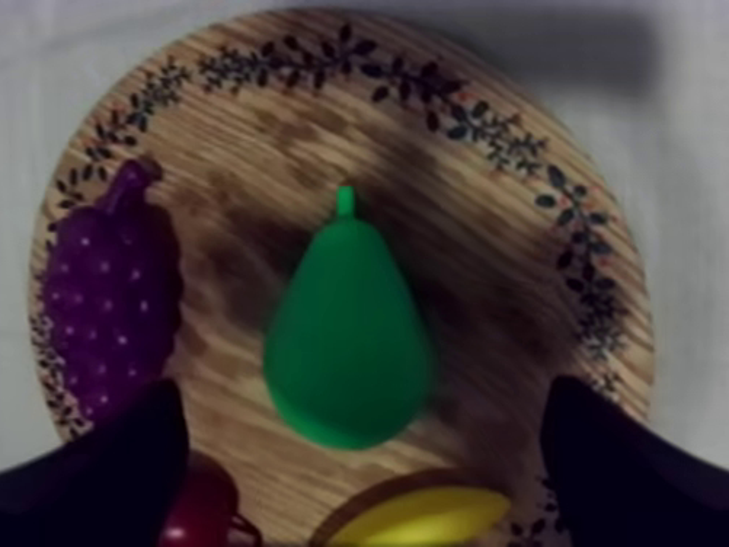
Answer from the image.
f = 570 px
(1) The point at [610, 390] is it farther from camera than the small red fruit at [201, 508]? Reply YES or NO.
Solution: NO.
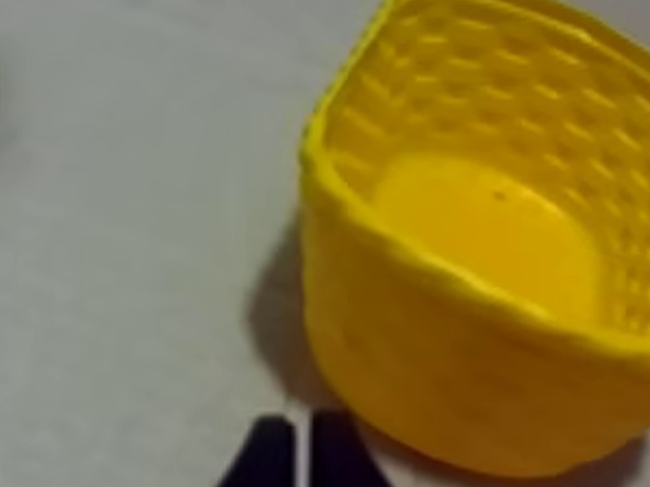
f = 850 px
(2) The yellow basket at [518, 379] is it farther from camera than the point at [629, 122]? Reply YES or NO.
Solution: NO.
